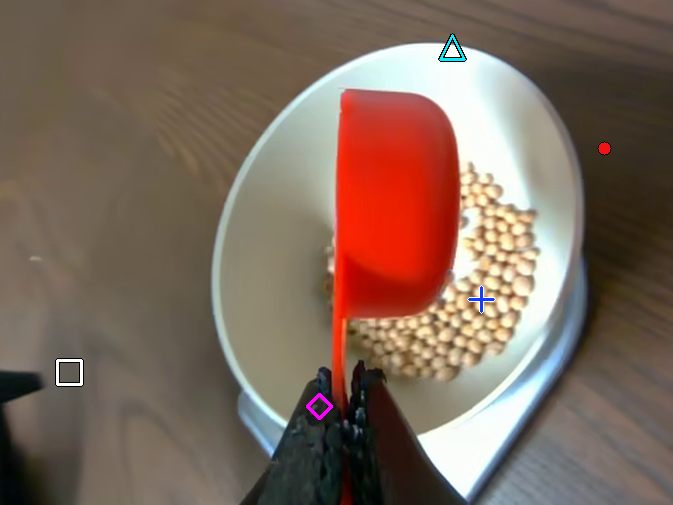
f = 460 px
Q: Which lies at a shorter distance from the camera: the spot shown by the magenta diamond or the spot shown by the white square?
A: Weighing the spot shown by the magenta diamond against the spot shown by the white square for camera distance, the nearer is the spot shown by the magenta diamond.
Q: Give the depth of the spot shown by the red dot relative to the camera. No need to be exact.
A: Along the camera's viewing axis, the spot shown by the red dot is 236 mm out.
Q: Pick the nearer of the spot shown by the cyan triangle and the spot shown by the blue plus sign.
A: The spot shown by the cyan triangle and the spot shown by the blue plus sign differ in depth, and the closer of them is the spot shown by the cyan triangle.
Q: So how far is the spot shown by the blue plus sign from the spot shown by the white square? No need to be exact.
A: The spot shown by the blue plus sign and the spot shown by the white square sit about 468 mm from each other.
